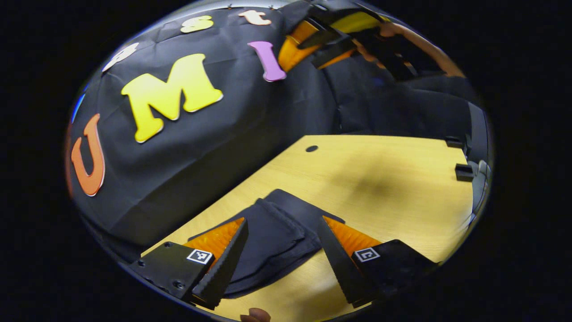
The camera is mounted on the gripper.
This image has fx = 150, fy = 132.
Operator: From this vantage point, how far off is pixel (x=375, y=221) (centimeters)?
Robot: 22.0 cm.
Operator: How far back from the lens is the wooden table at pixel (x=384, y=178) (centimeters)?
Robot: 30.4 cm.
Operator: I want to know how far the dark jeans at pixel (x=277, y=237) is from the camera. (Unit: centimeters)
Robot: 25.2 cm.
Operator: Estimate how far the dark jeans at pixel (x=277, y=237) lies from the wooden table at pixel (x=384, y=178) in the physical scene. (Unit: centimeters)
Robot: 30.2 cm.
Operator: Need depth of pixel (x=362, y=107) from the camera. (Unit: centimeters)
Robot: 60.1 cm.
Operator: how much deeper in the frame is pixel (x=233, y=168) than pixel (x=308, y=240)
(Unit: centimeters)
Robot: 22.6 cm.
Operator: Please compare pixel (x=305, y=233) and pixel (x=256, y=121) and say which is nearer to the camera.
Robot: Pixel (x=305, y=233).
